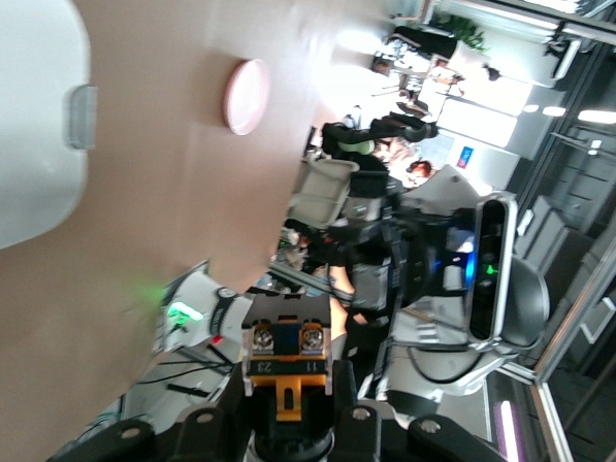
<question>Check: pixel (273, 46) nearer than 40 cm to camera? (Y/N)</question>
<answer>N</answer>
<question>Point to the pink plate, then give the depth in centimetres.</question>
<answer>(248, 96), 97 cm</answer>
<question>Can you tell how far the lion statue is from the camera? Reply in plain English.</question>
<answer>This photo doesn't show any lion statue.</answer>
